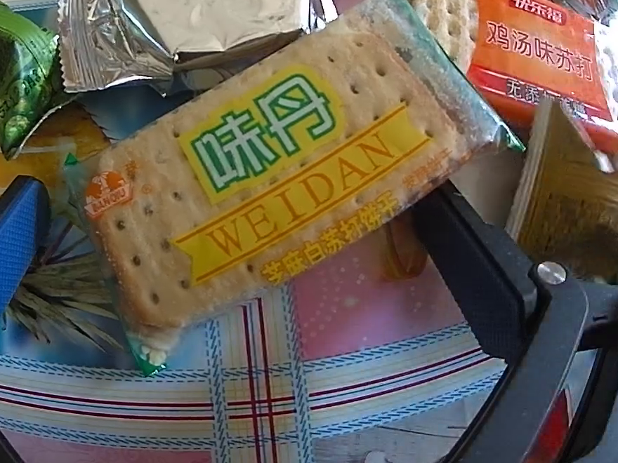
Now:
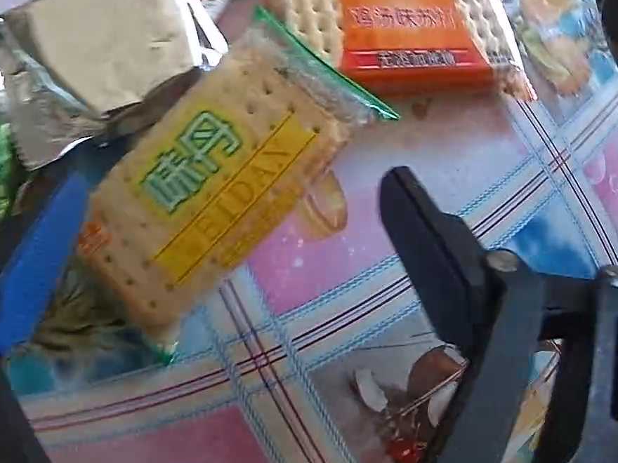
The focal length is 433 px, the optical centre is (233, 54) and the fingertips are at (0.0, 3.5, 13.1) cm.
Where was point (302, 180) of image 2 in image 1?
[397, 193]
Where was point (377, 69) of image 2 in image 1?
[503, 96]
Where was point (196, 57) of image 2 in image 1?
[303, 19]
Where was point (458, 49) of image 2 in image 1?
[591, 105]
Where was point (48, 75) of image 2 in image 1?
out of view
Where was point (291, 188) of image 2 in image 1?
[381, 200]
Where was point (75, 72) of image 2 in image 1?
[155, 1]
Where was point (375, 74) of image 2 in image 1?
[499, 102]
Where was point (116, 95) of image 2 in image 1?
[196, 37]
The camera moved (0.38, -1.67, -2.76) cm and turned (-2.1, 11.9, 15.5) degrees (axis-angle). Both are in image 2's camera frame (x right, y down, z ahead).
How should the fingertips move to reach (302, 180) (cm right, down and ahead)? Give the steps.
In image 1: (397, 193)
Lens distortion: noticeable, but triangulation still works here
With the camera's turn undone = (397, 193) rotated by (2.1, -11.9, -15.5) degrees = (327, 134)
Parallax in y = 134 - 180 = -46 px
Pixels from centre = 134 - 54 = 80 px
Depth = (focal length × move down - pixels from centre × move ahead) / parallax = (433 × (-1.67) - 80 × (-2.76)) / (-46) = (-723.11 - (-220.8)) / (-46) = -502.31 / (-46) = 10.9 cm
Right of the camera = (x - centre x) × depth / focal length = (302 - 233) × 10.9 / 433 = 1.7 cm
Down from the camera = (y - centre y) × depth / focal length = (180 - 54) × 10.9 / 433 = 3.2 cm
Offset = (right, down, depth) - fingertips = (1.7, 3.2, 10.9) - (0.0, 3.5, 13.1) = (1.7, -0.3, -2.2) cm
Between the fingers? yes
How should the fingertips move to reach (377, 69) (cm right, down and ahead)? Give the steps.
In image 1: (503, 96)
Lens distortion: too large to triangulate
Depth by eye ≈ 15.1 cm
Right of the camera ≈ 5.2 cm
Down from the camera ≈ 0.5 cm
Offset = (right, down, depth) - fingertips = (5.2, 0.5, 15.1) - (0.0, 3.5, 13.1) = (5.2, -3.0, 2.0) cm
Between the fingers? no
